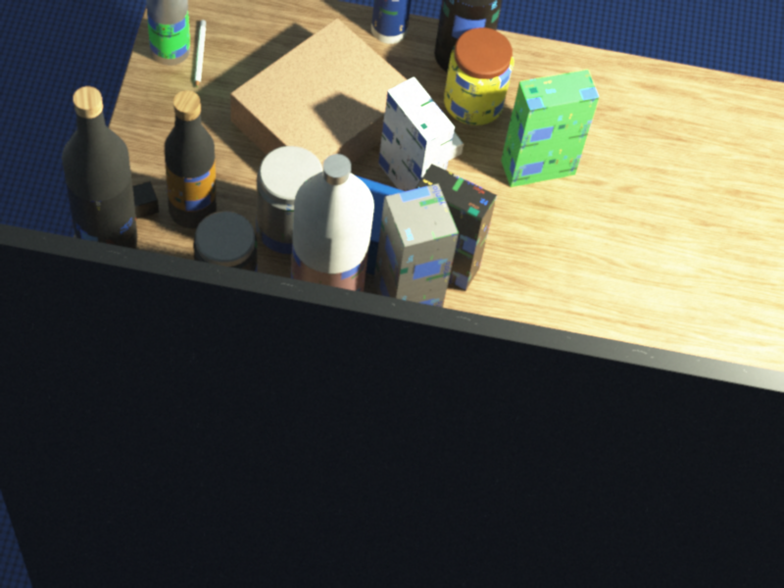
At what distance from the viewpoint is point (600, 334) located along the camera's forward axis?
2.123 metres

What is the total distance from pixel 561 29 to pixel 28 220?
41.92 inches

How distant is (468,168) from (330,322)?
0.733 m

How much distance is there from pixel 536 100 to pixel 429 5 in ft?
4.140

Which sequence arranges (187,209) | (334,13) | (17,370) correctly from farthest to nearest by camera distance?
(334,13) → (187,209) → (17,370)

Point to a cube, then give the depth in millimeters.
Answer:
(145,200), 2133 millimeters

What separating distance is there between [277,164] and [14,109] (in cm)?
119.8

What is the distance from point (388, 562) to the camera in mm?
2026

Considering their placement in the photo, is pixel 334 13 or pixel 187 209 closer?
pixel 187 209

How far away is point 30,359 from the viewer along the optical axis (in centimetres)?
171.2

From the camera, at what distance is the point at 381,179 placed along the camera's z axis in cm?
220.9

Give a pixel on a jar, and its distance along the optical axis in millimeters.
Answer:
(478, 76), 2168 millimeters

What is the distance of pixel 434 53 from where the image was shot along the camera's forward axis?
231.0 cm

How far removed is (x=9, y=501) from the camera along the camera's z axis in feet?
6.794

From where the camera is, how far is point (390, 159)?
2.177 meters

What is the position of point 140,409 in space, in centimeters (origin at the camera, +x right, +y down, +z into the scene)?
(-25.8, 11.8, 177.1)

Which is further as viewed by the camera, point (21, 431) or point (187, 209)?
point (187, 209)

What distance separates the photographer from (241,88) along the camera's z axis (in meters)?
2.186

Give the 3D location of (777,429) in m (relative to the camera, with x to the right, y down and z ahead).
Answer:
(0.350, 0.123, 1.565)
